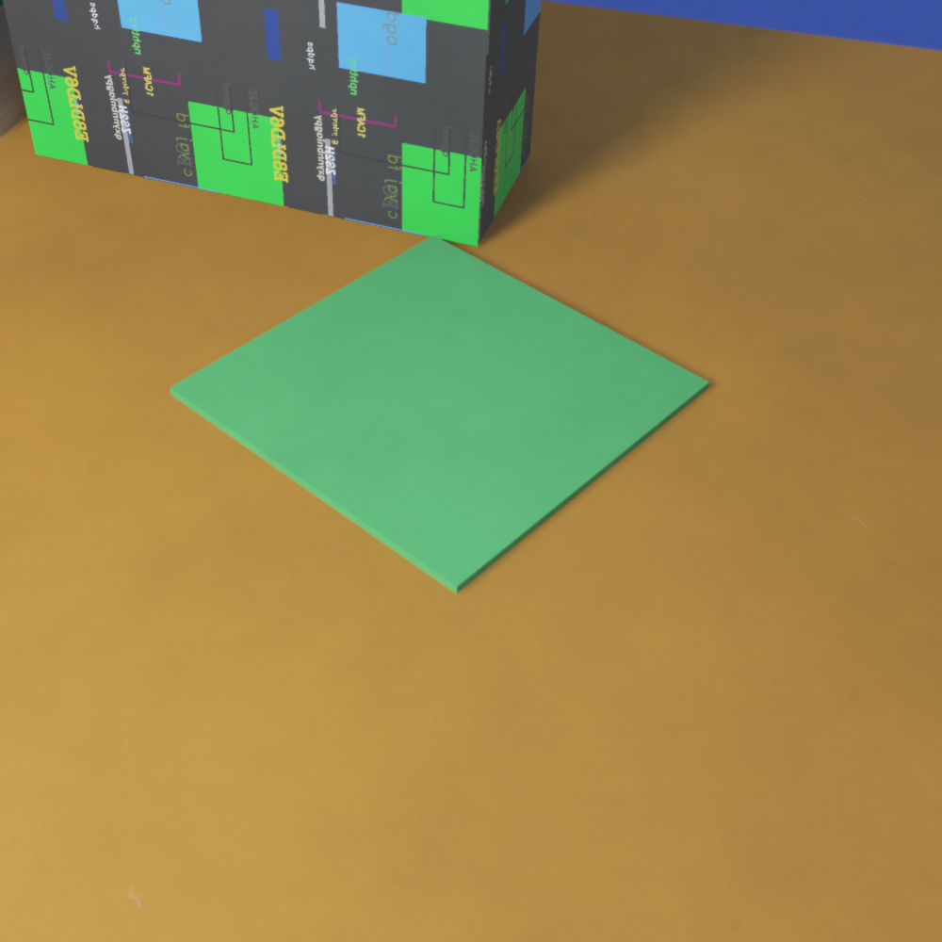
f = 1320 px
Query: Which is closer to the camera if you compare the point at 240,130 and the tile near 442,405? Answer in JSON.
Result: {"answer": "tile near 442,405"}
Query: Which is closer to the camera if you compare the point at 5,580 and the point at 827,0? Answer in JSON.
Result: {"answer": "point at 5,580"}
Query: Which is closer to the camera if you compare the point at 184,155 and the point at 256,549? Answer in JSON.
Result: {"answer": "point at 256,549"}
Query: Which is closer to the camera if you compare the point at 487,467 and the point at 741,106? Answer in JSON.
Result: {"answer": "point at 487,467"}
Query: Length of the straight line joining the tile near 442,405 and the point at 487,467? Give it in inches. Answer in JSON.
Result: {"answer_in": 1.1}
